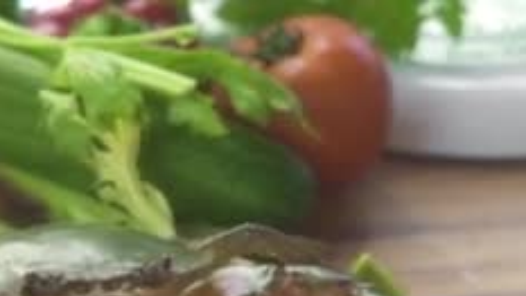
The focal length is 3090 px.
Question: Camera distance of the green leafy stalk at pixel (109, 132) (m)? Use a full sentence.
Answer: The green leafy stalk at pixel (109, 132) sits 1.124 m from the camera.

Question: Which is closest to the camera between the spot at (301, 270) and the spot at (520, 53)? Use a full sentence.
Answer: In the comparison between the spot at (301, 270) and the spot at (520, 53), the closer to the camera is the spot at (301, 270).

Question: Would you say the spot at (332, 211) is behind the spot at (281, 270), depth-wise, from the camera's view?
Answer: Yes.

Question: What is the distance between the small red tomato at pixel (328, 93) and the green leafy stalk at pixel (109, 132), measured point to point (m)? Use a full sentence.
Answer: The actual distance between the small red tomato at pixel (328, 93) and the green leafy stalk at pixel (109, 132) is close to 0.110 m.

